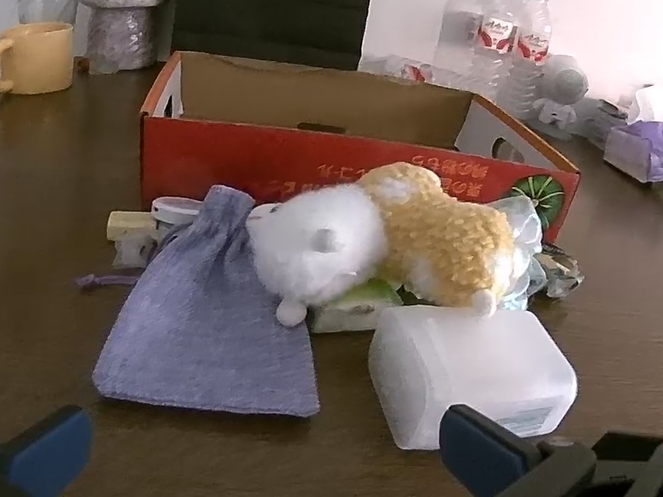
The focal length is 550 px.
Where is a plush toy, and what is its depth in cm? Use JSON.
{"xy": [451, 251], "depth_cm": 24.9}
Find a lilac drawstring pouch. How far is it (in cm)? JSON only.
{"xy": [198, 338], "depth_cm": 25.7}
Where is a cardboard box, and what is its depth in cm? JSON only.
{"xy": [252, 142], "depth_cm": 33.3}
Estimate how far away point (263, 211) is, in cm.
29.0
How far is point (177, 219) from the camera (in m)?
0.33
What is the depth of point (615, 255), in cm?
43.5
